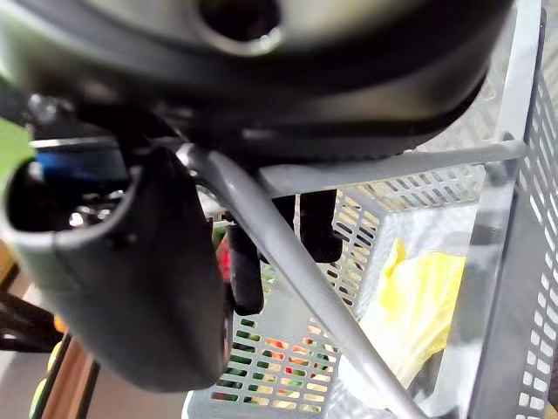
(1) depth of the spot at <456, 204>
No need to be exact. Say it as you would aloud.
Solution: eleven inches
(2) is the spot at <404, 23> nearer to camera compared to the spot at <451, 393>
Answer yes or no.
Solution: yes
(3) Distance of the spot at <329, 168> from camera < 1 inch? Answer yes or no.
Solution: no
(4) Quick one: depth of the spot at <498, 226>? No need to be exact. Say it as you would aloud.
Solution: five inches
